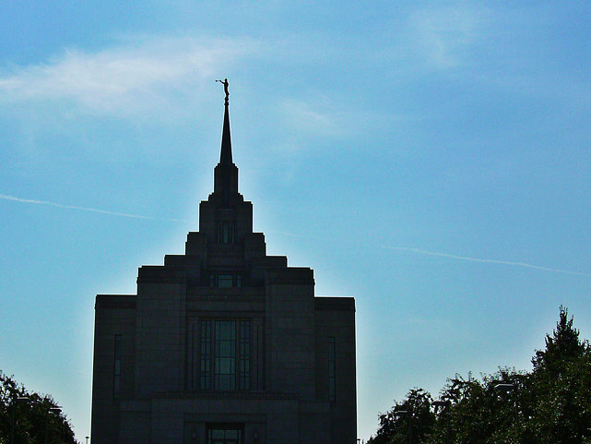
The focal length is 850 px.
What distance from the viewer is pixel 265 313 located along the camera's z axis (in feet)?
231

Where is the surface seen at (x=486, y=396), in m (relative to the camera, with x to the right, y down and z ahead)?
(8.89, 8.15, 39.84)

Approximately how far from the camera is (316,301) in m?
74.6

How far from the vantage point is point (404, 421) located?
7360 centimetres

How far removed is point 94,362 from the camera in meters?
71.7

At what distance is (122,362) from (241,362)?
10412 mm

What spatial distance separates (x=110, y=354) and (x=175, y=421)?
38.5 feet

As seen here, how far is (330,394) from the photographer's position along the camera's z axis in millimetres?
72087

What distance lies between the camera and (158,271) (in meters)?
70.7

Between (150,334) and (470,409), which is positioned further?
(150,334)

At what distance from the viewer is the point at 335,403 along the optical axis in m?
71.6

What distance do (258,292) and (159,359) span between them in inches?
389

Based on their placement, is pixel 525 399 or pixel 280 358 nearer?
pixel 525 399

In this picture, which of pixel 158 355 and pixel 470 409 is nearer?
pixel 470 409

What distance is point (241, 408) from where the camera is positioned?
210ft

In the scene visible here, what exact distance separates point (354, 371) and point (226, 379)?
11.3 metres

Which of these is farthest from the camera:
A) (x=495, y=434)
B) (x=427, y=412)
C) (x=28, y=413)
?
(x=427, y=412)

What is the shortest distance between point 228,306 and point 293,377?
7.96 metres

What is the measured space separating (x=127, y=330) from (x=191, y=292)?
23.1ft

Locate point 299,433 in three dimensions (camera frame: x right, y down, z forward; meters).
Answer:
(0.29, 16.46, 65.63)

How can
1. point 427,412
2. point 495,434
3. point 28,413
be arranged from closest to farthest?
point 495,434
point 28,413
point 427,412

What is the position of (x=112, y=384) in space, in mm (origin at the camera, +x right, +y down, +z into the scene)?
(-15586, 13861, 71387)

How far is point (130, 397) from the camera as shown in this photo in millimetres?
68215
